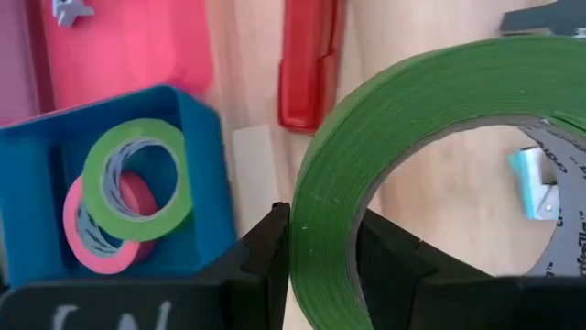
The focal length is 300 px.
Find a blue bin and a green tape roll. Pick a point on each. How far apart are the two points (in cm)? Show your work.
Blue bin: pixel (46, 145), depth: about 35.7 cm
Green tape roll: pixel (141, 133), depth: about 29.1 cm
Gap in the image plane: about 15.2 cm
Depth gap = 35.7 - 29.1 = 6.6 cm
Total distance = sqrt(gap in the image plane^2 + depth gap^2) = sqrt(15.2^2 + 6.6^2) = 16.6 cm
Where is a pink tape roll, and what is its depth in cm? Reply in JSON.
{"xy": [106, 259], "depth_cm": 32.5}
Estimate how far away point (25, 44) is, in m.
0.358
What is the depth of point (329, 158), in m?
0.081
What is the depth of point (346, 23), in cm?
26.0
